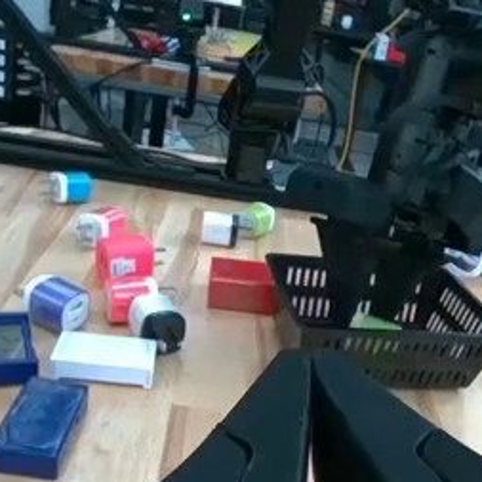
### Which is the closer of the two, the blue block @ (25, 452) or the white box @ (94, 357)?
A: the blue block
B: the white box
A

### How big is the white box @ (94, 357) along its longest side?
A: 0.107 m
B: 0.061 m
B

